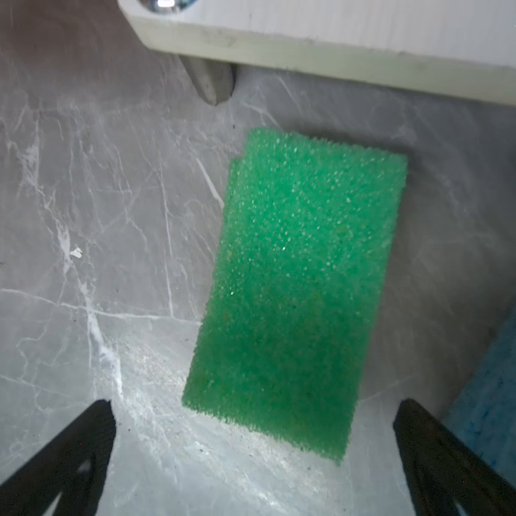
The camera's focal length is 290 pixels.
**Question:** Assuming the blue sponge located at (503, 379) stays put, should the green sponge located at (295, 290) be carried down or up in the picture to reach it?
**Answer:** down

**Question:** To bring the green sponge located at (295, 290) to the blue sponge located at (503, 379), should the robot move it toward the left or the right side of the image?
**Answer:** right

**Question:** If the gripper moves 2 centimeters forward, will its fingertips undershoot the green sponge located at (295, 290)?
**Answer:** yes

